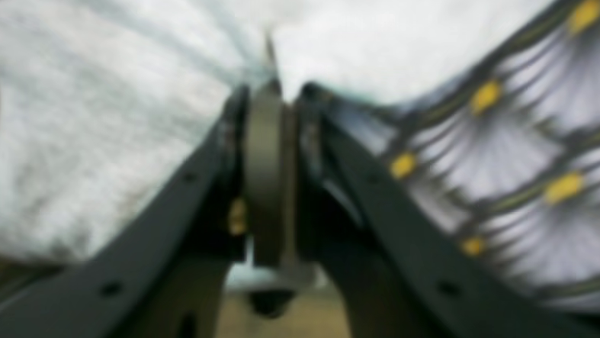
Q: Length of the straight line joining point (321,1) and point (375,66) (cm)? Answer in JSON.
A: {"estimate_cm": 2.3}
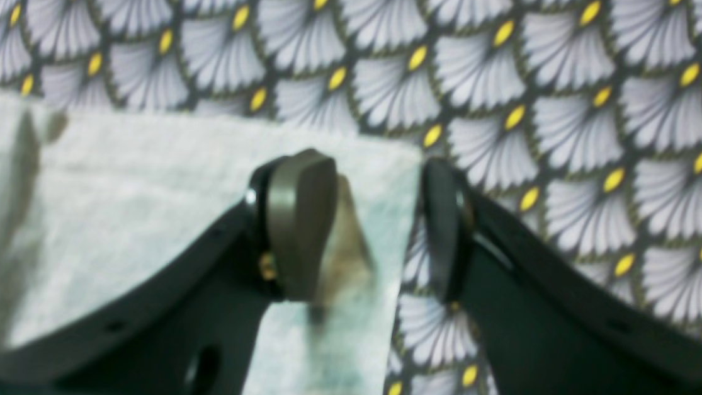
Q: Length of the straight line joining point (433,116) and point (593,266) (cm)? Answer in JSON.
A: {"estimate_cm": 7.2}
